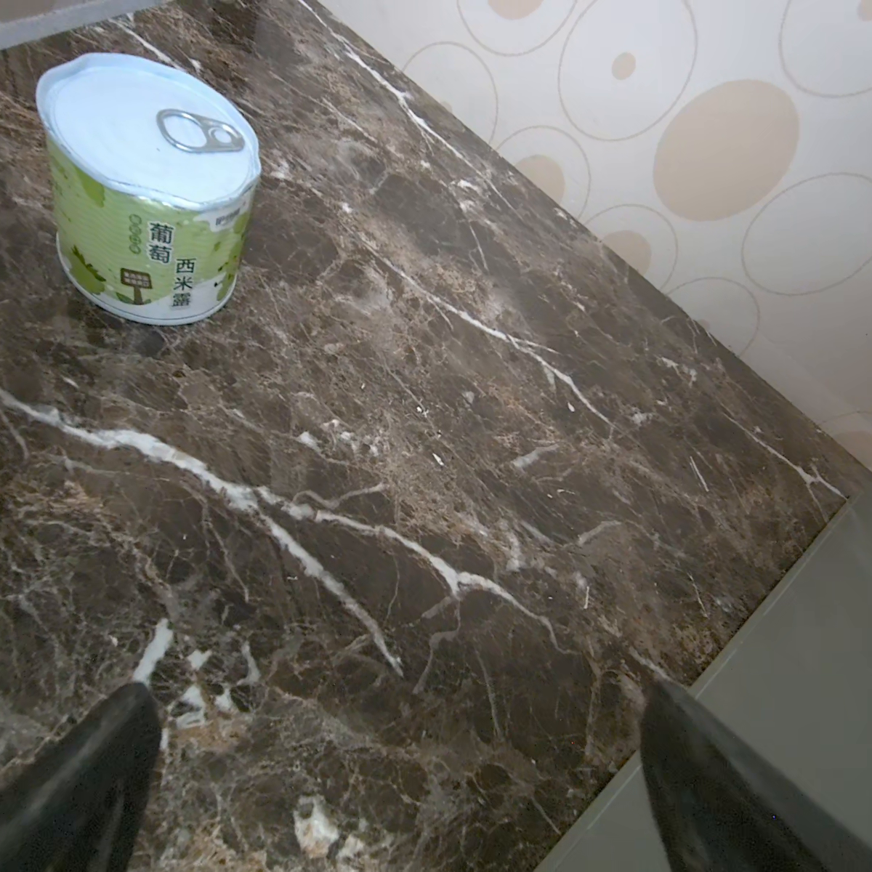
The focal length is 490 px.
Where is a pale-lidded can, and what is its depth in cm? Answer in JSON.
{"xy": [152, 143], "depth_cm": 17.9}
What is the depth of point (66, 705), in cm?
14.6
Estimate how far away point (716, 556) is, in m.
0.322
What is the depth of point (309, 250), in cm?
27.8
